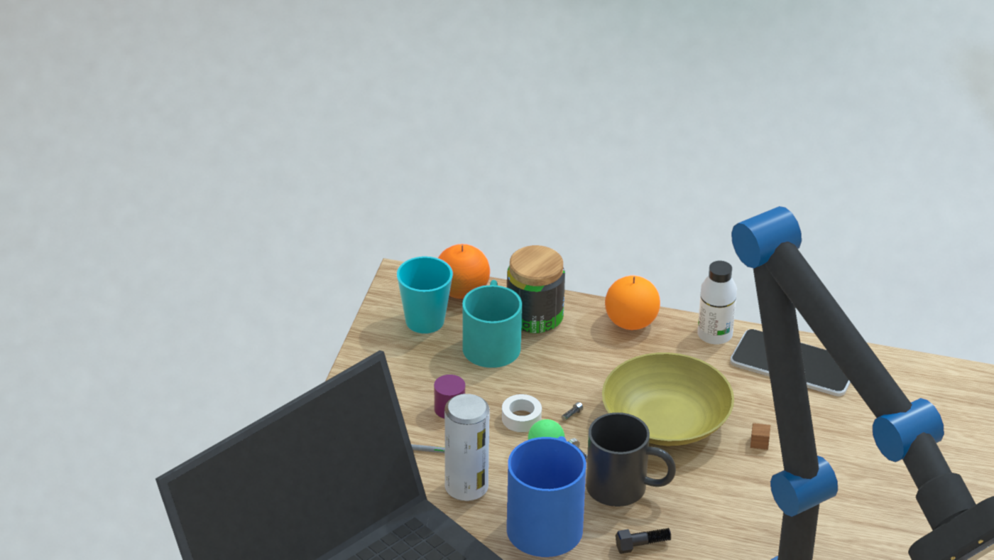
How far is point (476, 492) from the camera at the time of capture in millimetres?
3083

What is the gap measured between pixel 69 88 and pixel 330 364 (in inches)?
40.16

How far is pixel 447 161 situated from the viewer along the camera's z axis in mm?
5005

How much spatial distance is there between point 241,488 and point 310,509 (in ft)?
0.343

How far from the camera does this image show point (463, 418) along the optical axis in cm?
301.0

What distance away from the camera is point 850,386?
3.266 m

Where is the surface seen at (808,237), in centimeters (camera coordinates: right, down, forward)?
(59.0, -8.0, 483.3)

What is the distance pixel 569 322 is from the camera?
3356 millimetres

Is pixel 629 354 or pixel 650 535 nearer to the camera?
pixel 650 535

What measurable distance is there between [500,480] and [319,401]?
0.944 ft

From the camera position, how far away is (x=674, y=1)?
5.459m

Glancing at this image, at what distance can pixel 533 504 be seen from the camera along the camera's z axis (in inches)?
117.01

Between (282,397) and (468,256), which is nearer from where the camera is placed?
(468,256)

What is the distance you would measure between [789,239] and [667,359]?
0.535 m

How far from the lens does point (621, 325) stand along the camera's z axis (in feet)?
10.899

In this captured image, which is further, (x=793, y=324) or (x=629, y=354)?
(x=629, y=354)

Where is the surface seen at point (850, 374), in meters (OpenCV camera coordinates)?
(0.378, 0.101, 2.725)
